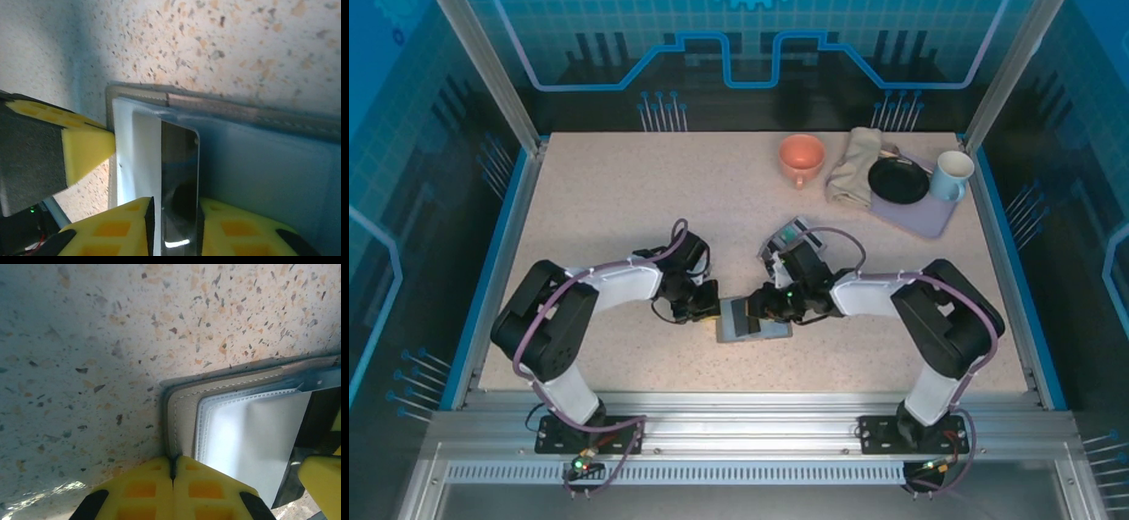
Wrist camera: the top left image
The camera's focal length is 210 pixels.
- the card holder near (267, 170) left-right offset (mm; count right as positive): 31
